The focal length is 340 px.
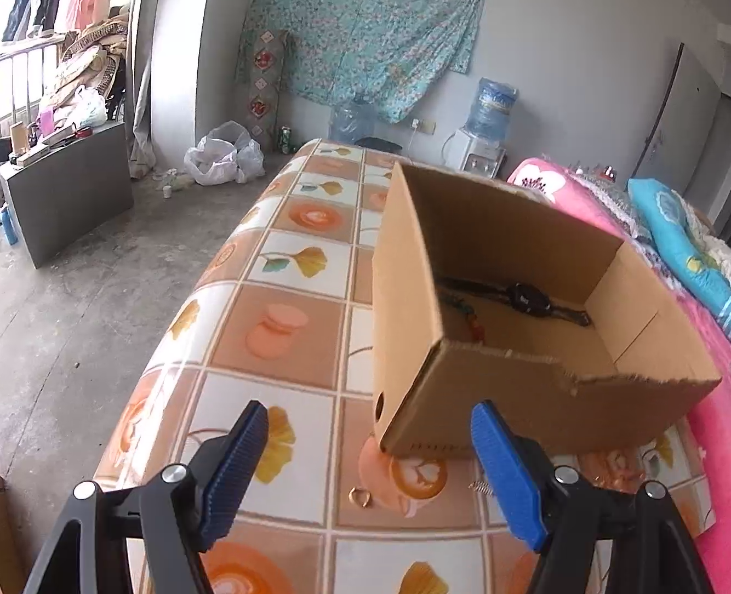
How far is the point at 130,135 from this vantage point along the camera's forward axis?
1296 millimetres

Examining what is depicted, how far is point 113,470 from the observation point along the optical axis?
15.2 cm

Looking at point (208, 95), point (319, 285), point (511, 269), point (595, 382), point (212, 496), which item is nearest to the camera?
point (212, 496)

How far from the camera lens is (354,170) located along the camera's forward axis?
1.838 ft

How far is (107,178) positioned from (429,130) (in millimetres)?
1808

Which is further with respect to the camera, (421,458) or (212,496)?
(421,458)

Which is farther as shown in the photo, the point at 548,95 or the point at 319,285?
the point at 548,95

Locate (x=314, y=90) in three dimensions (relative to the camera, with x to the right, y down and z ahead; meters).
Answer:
(-0.302, -1.257, 1.753)

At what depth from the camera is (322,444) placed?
19.8 cm

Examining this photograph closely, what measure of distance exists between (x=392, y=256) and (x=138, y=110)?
1.77 metres

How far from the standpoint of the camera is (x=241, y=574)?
125mm

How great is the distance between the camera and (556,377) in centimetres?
13.6

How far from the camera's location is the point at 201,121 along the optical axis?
1395 millimetres

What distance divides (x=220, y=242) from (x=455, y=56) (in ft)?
5.65

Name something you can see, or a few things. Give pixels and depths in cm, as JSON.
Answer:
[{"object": "cardboard box", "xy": [524, 338], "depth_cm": 31.7}]

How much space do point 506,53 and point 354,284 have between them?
212.8 cm

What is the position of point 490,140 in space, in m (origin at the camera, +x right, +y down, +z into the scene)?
(0.745, -0.953, 1.780)

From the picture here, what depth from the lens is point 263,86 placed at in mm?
1556
